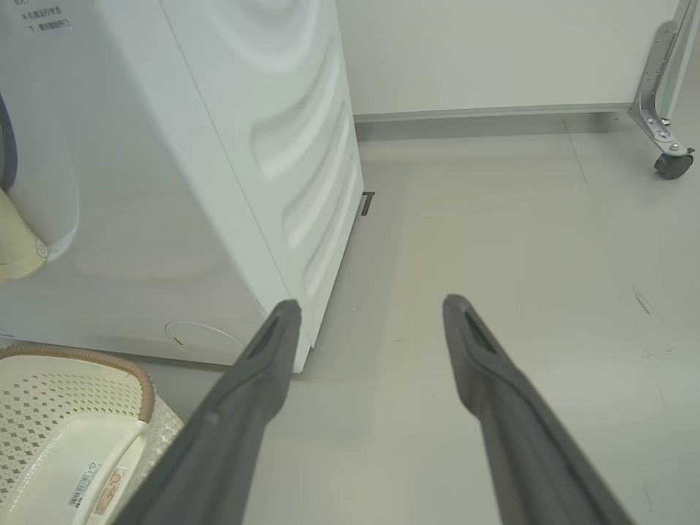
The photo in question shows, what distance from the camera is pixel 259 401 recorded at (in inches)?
3.15

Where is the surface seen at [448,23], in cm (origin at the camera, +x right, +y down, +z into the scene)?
(20.1, -48.5, 70.1)

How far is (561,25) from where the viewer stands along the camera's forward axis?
0.67 m

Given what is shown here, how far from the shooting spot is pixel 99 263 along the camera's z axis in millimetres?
376

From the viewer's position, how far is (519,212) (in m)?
0.68

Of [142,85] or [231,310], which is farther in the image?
[231,310]

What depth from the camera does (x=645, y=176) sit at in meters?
0.68

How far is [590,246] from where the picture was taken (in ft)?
1.92

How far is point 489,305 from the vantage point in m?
0.54

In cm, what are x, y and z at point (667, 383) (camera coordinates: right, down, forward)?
(40.3, 15.4, 41.8)

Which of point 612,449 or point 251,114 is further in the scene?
point 612,449

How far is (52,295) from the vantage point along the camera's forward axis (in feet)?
1.50

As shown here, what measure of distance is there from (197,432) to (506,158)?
2.858ft

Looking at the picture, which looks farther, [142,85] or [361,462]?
[361,462]

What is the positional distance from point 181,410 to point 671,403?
0.64 meters

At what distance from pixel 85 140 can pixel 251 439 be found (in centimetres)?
27.4

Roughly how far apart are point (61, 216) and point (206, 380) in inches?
11.26

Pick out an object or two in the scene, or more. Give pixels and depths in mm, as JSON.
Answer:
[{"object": "basket", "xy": [52, 407], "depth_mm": 506}, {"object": "washing machine", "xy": [199, 182], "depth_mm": 277}, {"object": "castor wheel", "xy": [673, 165], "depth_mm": 642}]
